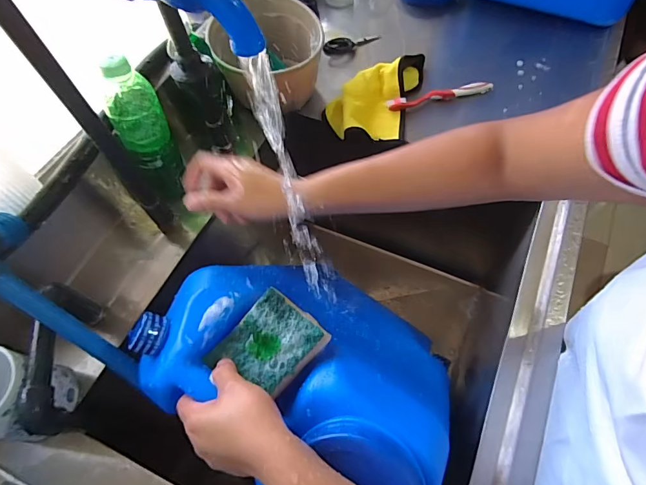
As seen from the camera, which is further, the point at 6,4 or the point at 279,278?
the point at 279,278

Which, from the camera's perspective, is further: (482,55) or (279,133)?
(482,55)

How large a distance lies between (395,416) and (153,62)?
21.14 inches

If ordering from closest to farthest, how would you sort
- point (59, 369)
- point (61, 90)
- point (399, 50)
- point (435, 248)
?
point (61, 90) < point (59, 369) < point (399, 50) < point (435, 248)

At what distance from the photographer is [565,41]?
0.693m

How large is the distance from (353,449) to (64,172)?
42.7 cm

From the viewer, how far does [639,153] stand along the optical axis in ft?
0.786

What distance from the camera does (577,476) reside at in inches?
10.58

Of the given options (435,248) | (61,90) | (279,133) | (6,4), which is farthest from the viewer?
(435,248)

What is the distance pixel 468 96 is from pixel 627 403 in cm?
56.5

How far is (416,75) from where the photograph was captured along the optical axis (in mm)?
666

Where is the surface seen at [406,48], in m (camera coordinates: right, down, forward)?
(0.156, -0.355, 0.731)

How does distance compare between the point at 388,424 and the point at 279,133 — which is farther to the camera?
the point at 388,424

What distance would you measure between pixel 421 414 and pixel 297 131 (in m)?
0.471

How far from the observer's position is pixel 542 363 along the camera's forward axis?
0.439 metres

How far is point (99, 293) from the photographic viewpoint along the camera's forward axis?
589 millimetres

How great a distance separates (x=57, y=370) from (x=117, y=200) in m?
0.239

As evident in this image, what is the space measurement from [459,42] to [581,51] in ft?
0.705

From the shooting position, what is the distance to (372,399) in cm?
36.0

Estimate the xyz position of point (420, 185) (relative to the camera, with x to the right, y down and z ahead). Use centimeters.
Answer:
(10.2, -5.9, 41.1)

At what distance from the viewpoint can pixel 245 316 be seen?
0.403 m

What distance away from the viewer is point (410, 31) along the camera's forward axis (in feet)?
2.471

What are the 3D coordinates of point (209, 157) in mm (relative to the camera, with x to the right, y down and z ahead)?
(-120, -91, 444)
